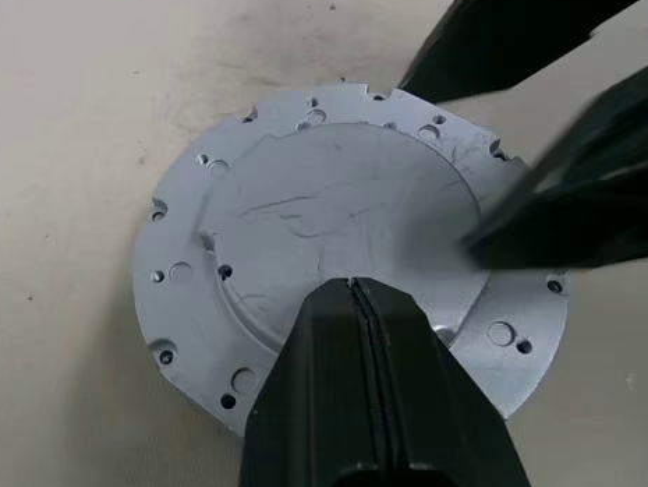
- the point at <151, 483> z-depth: 123 mm.
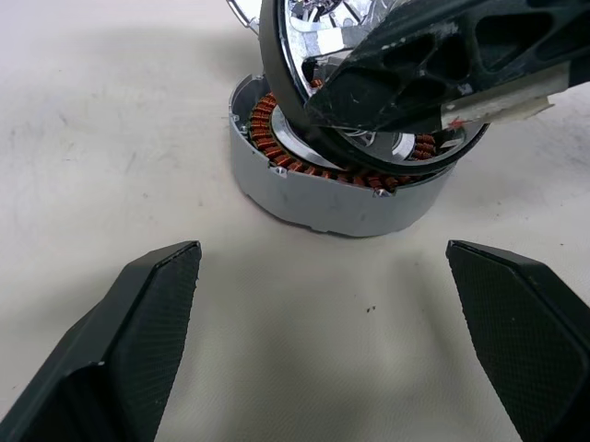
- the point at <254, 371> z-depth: 101 mm.
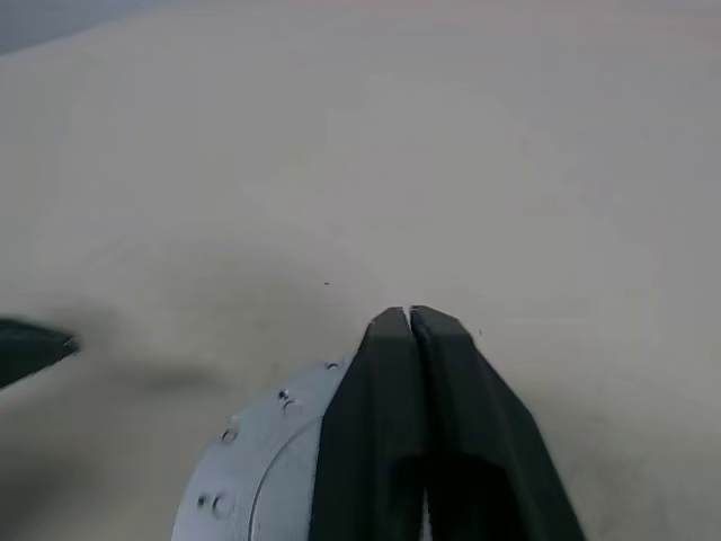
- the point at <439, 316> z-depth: 92 mm.
